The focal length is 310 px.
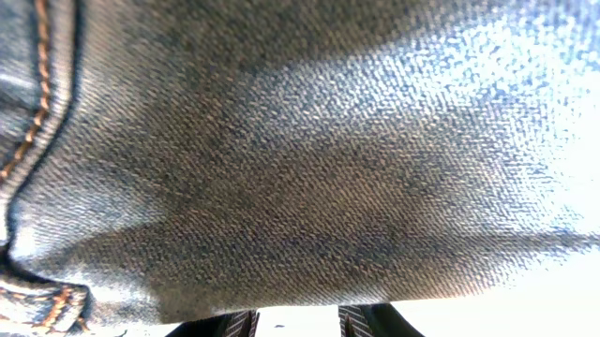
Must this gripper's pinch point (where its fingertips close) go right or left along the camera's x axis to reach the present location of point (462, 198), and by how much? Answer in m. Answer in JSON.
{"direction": "right", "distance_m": 0.038}

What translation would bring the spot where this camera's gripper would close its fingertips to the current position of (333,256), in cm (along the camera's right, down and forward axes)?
(0.9, -1.3, -2.3)

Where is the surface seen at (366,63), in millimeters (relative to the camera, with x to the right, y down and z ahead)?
(12, -19, 55)

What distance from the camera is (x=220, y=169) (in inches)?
2.59

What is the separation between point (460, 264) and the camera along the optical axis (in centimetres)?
7.2

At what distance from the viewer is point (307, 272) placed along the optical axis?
0.239 ft

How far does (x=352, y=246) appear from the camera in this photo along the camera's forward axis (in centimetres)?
7.2

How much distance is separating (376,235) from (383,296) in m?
0.016

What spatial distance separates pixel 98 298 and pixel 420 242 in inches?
3.26

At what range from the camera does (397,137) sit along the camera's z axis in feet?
0.204

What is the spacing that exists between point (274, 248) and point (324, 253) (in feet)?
0.039

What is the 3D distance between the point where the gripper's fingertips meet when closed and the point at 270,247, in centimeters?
2.9

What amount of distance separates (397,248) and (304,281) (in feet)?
0.077

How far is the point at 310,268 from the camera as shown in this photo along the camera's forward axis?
73 mm

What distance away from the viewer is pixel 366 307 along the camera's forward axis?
6.9cm

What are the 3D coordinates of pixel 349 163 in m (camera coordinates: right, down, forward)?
(0.010, -0.001, 0.064)

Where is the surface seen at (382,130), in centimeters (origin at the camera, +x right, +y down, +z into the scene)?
(1.6, -0.8, 6.1)

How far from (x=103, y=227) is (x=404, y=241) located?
72 millimetres

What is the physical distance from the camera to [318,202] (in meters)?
0.068

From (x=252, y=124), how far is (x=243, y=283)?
0.128 ft

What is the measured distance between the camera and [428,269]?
73mm
